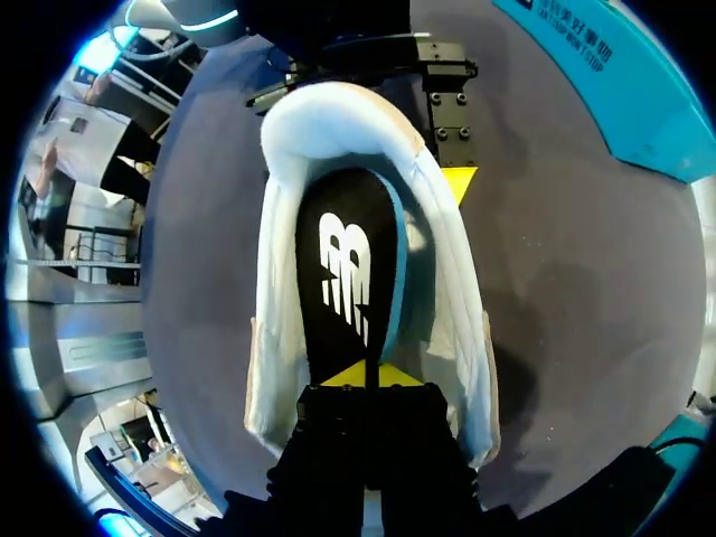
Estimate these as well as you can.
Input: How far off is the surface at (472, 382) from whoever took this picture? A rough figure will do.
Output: The surface at (472, 382) appears at a camera distance of 3 inches.
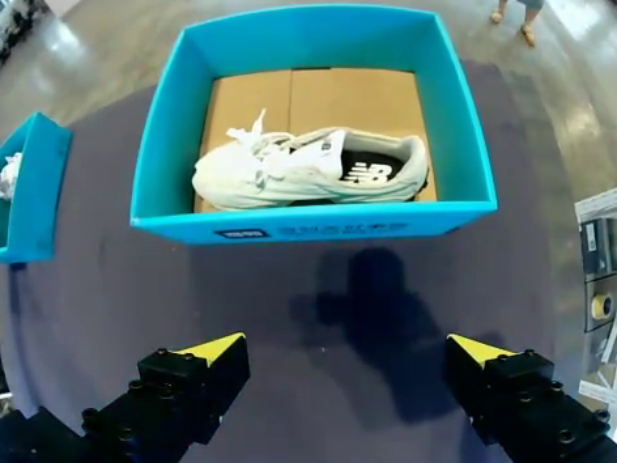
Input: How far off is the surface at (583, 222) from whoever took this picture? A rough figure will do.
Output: The surface at (583, 222) appears at a camera distance of 26 inches.
